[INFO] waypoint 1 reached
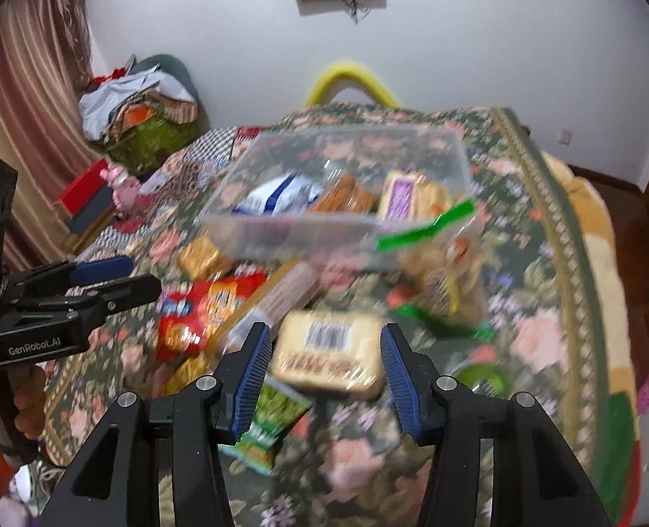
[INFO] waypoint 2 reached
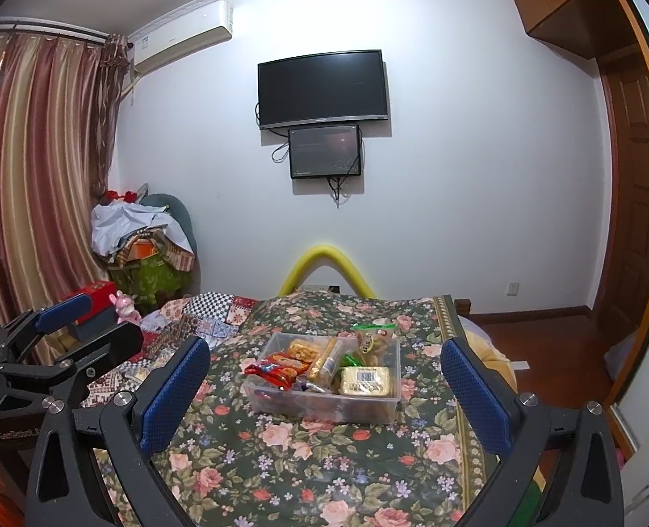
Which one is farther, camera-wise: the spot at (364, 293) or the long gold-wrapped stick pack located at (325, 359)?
spot at (364, 293)

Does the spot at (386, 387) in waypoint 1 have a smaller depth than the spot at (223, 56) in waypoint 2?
yep

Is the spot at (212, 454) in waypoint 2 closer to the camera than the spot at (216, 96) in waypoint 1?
yep

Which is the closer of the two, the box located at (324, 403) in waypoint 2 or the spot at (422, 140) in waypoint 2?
box located at (324, 403) in waypoint 2

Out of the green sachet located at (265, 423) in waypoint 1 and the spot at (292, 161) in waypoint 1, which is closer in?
green sachet located at (265, 423) in waypoint 1

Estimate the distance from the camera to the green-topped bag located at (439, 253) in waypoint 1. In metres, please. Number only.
0.172

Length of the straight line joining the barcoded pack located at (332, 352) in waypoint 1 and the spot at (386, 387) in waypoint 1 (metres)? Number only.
0.053

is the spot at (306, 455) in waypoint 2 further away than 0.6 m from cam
nope

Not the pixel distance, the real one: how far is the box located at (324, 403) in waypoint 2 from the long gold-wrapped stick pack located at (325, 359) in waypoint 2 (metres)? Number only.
0.073

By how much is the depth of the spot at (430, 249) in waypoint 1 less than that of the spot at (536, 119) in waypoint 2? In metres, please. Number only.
0.990

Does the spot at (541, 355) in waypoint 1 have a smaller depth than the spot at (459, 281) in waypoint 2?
yep

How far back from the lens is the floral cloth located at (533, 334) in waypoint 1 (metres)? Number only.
0.175

